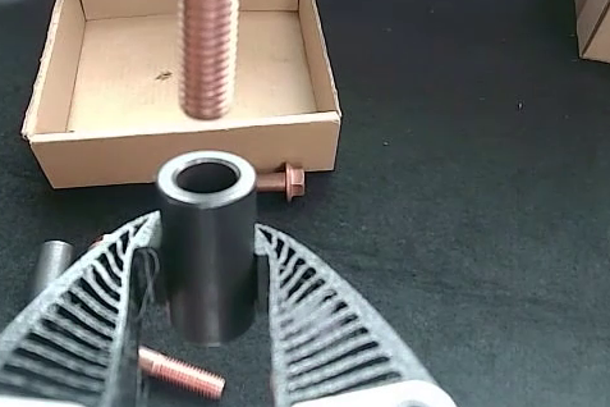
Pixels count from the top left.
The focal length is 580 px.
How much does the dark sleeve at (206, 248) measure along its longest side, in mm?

Estimated 41 mm.

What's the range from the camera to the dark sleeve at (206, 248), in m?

Roughly 0.111 m.

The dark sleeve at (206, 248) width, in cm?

About 1.9 cm across.

